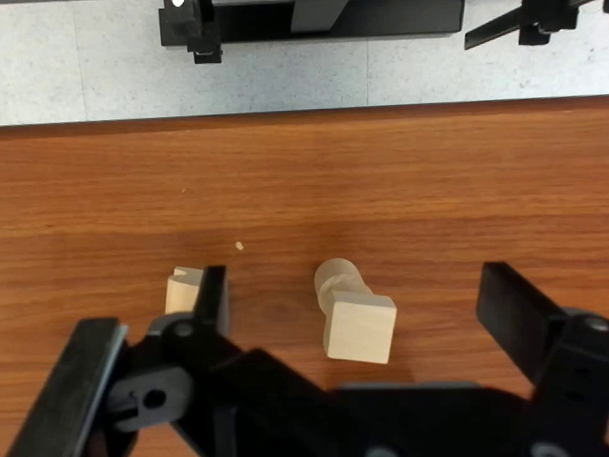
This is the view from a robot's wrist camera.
quick check: the spot at pixel <41, 31> or the square block seen at <360, 326> closer to cam? Answer in a sentence.
Looking at the spot at pixel <41, 31> and the square block seen at <360, 326>, the camera sits closer to the square block seen at <360, 326>.

What's the length of the vector from the spot at pixel <377, 316> to the square block seen at <360, 326>? No need to be exact. Reply in plain English.
Straight-line distance, the spot at pixel <377, 316> to the square block seen at <360, 326>: 10 mm.

Roughly how much farther back than the spot at pixel <340, 260> is the spot at pixel <563, 42>? No need to be exact. Answer in a sentence.
Along the optical axis, the spot at pixel <563, 42> is offset behind the spot at pixel <340, 260> by 703 mm.

The spot at pixel <441, 130> is how far from the camera? No need to be exact. Answer in a sentence.
The spot at pixel <441, 130> is at a depth of 282 mm.

Along the viewing direction, how far away is the spot at pixel <488, 26>? No need to be exact. Answer in a sentence.
The spot at pixel <488, 26> is at a depth of 441 mm.

